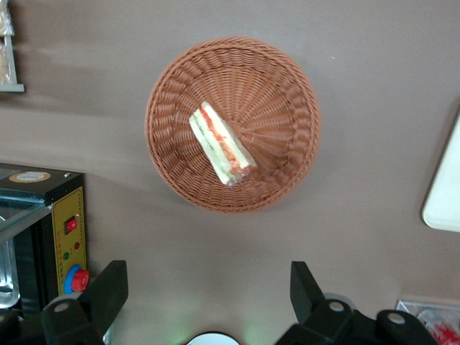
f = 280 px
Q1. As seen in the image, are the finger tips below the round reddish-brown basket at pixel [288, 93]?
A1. Yes.

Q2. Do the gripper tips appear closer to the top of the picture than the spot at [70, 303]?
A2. Yes.

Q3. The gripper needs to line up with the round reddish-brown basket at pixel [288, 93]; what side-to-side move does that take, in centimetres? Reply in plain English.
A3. 11.2 centimeters right to line up with the round reddish-brown basket.

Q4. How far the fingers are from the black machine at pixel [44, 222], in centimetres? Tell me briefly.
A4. Estimated at 40.0 centimeters.

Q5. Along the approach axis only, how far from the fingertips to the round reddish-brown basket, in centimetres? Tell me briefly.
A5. Close to 34.3 centimeters.

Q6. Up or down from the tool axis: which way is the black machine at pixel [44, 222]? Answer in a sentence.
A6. For pointing at the black machine at pixel [44, 222], the required vertical shift in gripper coordinates is down.

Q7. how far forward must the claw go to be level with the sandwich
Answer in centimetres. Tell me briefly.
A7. 28.2 centimeters or so.

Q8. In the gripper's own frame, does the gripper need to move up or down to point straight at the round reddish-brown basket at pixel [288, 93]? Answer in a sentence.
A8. In the end effector's frame, the vertical direction toward the round reddish-brown basket at pixel [288, 93] is up.

